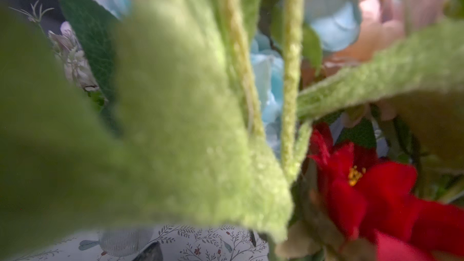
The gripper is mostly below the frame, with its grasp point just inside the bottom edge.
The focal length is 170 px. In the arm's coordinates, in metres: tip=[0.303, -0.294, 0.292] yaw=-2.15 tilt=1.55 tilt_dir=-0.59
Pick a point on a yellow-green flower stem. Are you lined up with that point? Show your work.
Yellow-green flower stem: pixel (231, 11)
Spot straight below the gripper: below the image
Offset right in the image ≈ -0.041 m
Offset up in the image ≈ 0.009 m
Image right, in the arm's axes = (cos(yaw), sin(yaw)) = (cos(-2.15), sin(-2.15)) = (-0.547, -0.837)
Image up, in the arm's axes = (-sin(yaw), cos(yaw)) = (0.837, -0.547)
Move = offset right × image right + offset up × image up = -0.041 × (-0.547, -0.837) + 0.009 × (0.837, -0.547) = (0.030, 0.029) m
New position = tip + move = (0.303, -0.294) + (0.030, 0.029) = (0.333, -0.265) m
Length of the move = √(0.030² + 0.029²) = 0.042 m
Lined up (within 0.02 m)? 0.042 ≥ 0.02, so no
